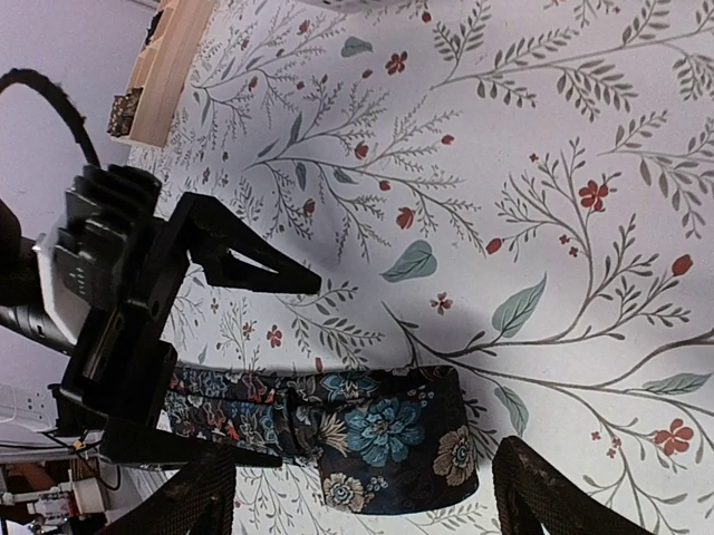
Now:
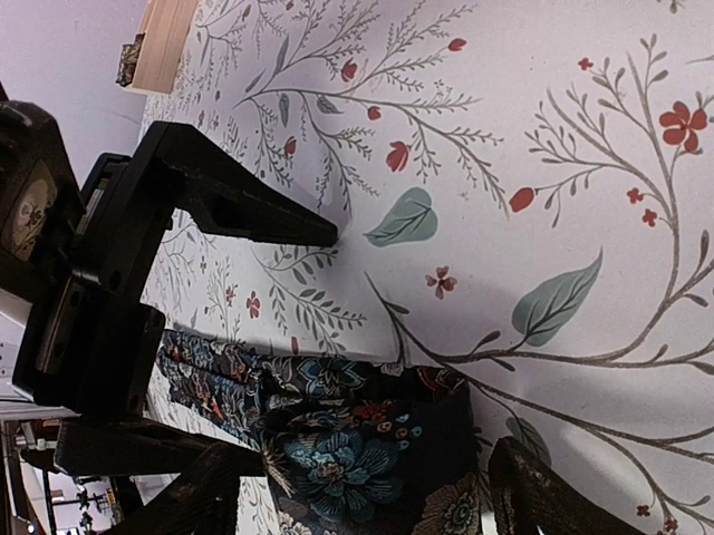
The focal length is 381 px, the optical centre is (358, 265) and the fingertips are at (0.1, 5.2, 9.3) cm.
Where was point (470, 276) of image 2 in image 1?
[461, 298]
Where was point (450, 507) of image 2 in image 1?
[454, 447]
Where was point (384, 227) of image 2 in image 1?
[396, 268]
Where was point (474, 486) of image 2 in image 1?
[468, 435]
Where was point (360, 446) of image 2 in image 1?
[398, 406]
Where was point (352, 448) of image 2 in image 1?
[393, 408]
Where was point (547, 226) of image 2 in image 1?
[510, 262]
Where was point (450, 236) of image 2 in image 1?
[446, 272]
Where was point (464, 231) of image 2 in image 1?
[456, 268]
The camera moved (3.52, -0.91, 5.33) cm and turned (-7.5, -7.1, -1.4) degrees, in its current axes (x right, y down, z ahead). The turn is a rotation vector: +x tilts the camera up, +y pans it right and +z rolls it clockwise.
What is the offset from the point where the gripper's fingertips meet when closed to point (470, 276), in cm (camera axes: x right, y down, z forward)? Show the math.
Match in image 1: (461, 298)
Lens distortion: small
Corrected for the turn = (461, 298) rotated by (7.5, 7.1, 1.4) degrees = (513, 252)
Shift in x = 513 - 470 = 43 px
Pixels from centre = 513 - 358 = 155 px
Depth = (focal length * move right - pixels from centre * move ahead) / shift = (381 * 3.52 - 155 * 5.33) / 43 = (1341.12 - 826.15) / 43 = 514.97 / 43 = 12.0 cm
Right of the camera = (x - centre x) * depth / focal length = (470 - 358) * 12.0 / 381 = 3.5 cm
Down from the camera = (y - centre y) * depth / focal length = (276 - 265) * 12.0 / 381 = 0.3 cm
From the fingertips = (right, down, depth) - fingertips = (3.5, 0.3, 12.0) - (0.1, 5.2, 9.3) = (3.4, -4.9, 2.7) cm
Between the fingers? no
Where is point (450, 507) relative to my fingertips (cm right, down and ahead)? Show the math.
Match in image 1: (454, 447)
Lens distortion: too large to triangulate
Depth by eye: about 8.9 cm
Right of the camera: about 2.5 cm
Down from the camera: about 6.7 cm
From the fingertips = (right, down, depth) - fingertips = (2.5, 6.7, 8.9) - (0.1, 5.2, 9.3) = (2.4, 1.5, -0.4) cm
Between the fingers? maybe
